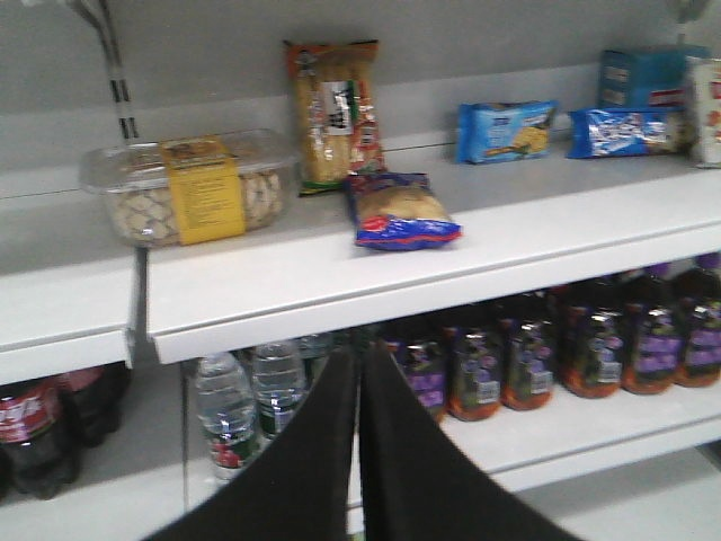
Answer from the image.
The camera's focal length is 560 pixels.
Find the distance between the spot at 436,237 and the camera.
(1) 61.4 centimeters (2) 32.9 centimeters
(1) 61.4 centimeters
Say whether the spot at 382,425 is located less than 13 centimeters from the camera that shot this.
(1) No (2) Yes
(2) Yes
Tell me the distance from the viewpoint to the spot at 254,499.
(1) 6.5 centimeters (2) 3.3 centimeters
(1) 6.5 centimeters
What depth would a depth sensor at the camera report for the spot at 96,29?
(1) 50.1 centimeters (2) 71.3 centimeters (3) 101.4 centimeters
(2) 71.3 centimeters
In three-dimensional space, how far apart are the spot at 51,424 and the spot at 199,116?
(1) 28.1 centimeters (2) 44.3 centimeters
(2) 44.3 centimeters
